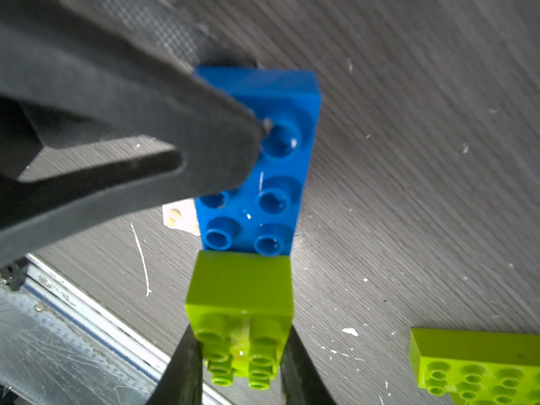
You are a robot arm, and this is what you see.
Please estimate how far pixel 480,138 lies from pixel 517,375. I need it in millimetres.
121 millimetres
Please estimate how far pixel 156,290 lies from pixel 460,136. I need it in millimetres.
228 millimetres
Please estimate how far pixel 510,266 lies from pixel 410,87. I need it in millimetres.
103 millimetres
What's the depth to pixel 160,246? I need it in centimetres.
16.9 centimetres
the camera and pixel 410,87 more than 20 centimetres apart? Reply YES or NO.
NO
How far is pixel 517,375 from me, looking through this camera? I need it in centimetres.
13.1 centimetres
